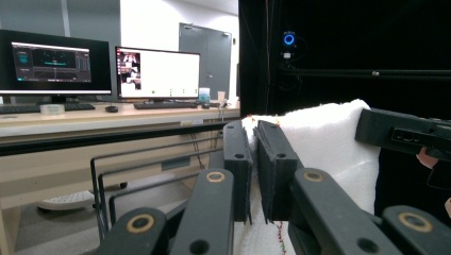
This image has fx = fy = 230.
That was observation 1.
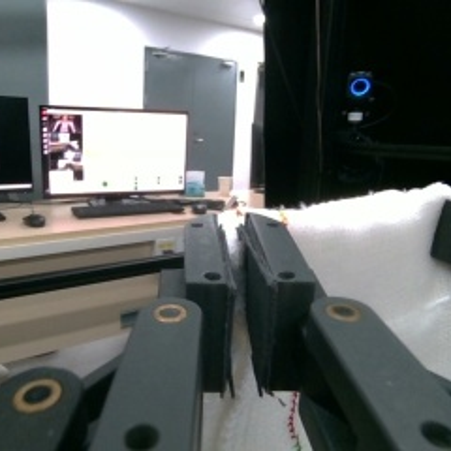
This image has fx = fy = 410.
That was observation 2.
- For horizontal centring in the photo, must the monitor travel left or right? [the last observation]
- Right
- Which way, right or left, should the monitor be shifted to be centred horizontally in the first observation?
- Right
